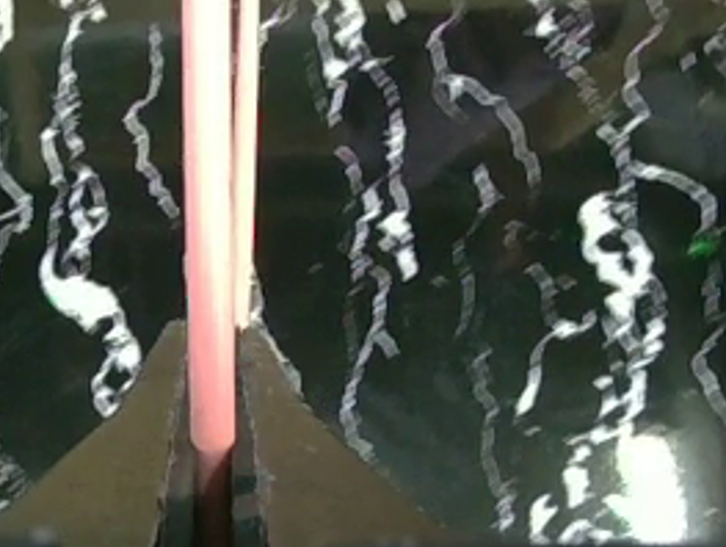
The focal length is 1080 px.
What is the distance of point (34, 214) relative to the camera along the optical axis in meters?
0.399

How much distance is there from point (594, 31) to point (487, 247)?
114mm

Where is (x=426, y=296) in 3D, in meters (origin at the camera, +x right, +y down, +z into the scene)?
(0.024, 0.009, 0.432)

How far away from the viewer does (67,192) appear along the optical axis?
1.326 feet

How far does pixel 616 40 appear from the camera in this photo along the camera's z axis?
1.577 feet

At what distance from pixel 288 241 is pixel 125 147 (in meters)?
0.074

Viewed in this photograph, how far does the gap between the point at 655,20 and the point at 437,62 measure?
0.105m

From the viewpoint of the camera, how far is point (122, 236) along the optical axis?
1.333ft

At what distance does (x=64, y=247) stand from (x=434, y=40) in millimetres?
179

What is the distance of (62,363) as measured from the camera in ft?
1.278

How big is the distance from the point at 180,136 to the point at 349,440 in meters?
0.333

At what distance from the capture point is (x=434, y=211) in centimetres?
44.1

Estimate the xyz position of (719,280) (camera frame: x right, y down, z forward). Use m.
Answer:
(0.146, 0.002, 0.466)

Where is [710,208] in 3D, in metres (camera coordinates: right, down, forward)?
(0.145, -0.028, 0.472)

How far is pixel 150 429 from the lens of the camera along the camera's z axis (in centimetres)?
11.2

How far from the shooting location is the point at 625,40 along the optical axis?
0.482 metres

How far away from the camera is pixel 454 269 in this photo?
437mm

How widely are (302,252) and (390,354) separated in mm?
52
